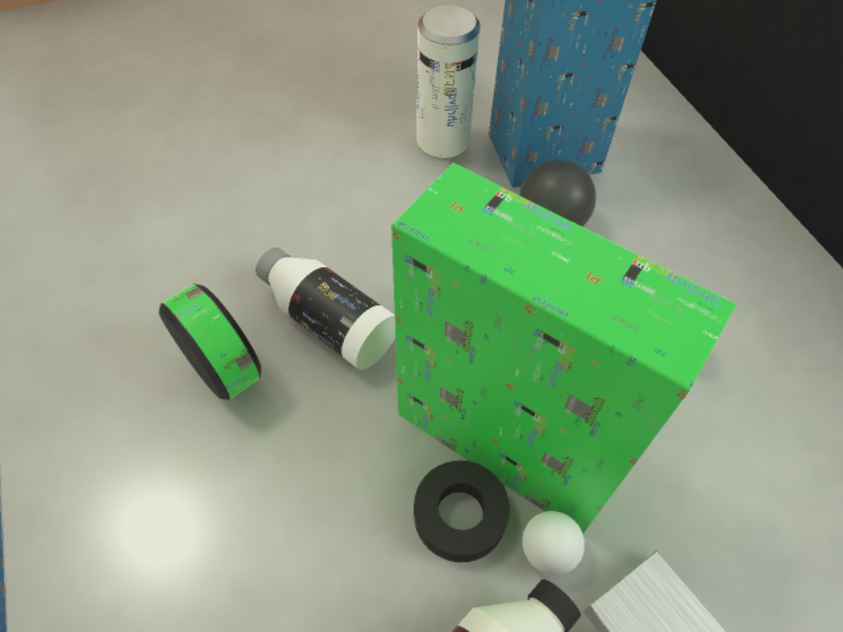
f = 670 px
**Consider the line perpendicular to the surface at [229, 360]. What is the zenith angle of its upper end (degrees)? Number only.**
59

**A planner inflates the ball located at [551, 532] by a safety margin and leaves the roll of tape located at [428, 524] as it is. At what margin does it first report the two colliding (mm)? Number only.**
12

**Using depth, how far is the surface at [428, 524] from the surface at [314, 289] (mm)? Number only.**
194

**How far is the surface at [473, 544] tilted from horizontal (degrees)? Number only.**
1

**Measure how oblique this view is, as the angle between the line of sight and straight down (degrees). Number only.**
34

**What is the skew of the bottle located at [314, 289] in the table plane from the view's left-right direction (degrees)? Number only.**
40

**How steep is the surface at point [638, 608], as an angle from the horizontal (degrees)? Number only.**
0

